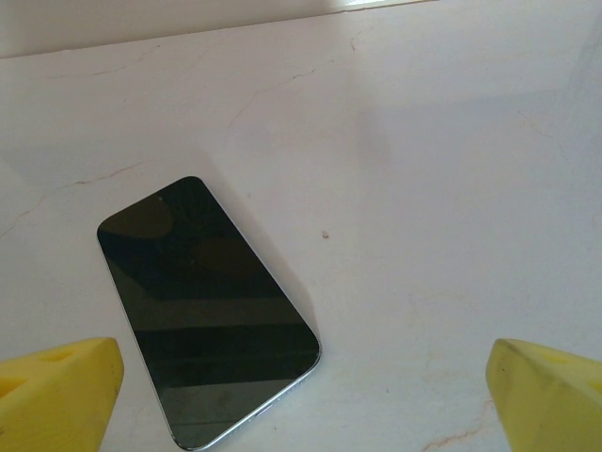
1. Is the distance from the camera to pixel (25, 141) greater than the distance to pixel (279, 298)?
Yep
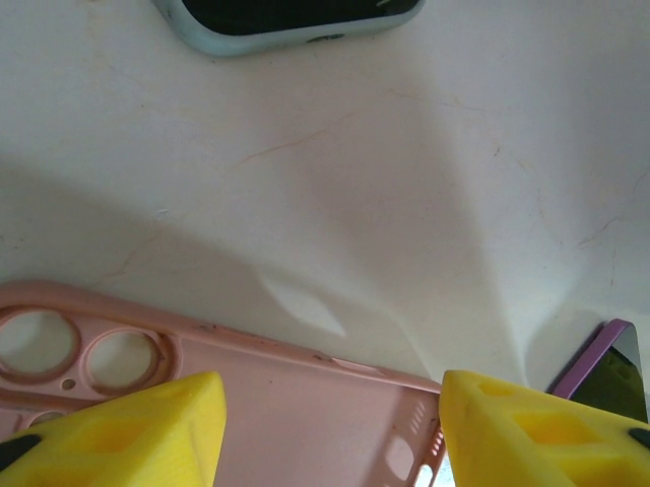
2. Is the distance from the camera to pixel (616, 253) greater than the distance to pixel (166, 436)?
Yep
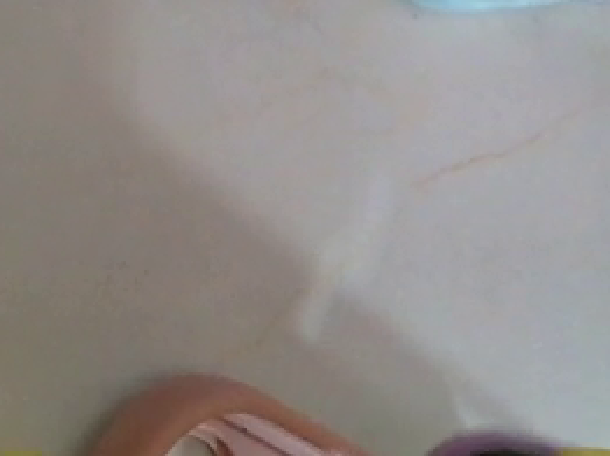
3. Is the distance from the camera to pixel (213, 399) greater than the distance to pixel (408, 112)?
Nope
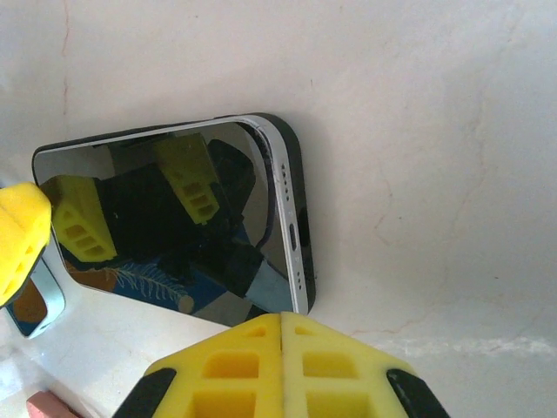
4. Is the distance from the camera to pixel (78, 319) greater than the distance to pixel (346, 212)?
Yep
